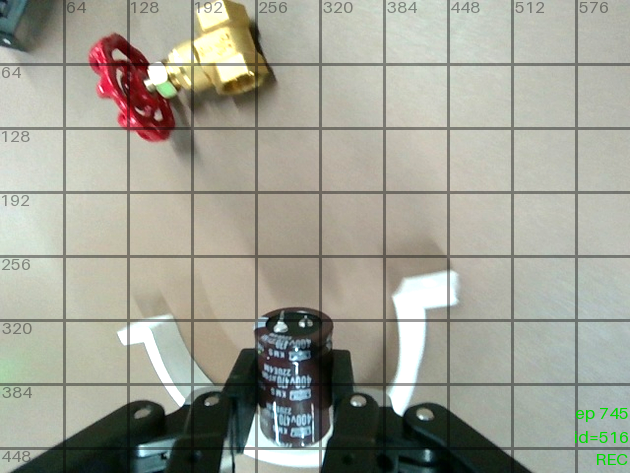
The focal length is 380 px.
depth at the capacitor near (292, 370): 0.134 m.
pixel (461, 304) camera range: 0.183 m.
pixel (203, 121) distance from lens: 0.208 m.
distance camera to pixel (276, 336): 0.137 m.
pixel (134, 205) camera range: 0.238 m.
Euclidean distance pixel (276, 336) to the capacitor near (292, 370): 0.013 m.
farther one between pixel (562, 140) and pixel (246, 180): Pixel (246, 180).
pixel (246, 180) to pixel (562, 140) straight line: 0.149 m.
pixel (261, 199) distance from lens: 0.207 m.
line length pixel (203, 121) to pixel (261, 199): 0.054 m.
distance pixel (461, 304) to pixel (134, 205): 0.199 m.
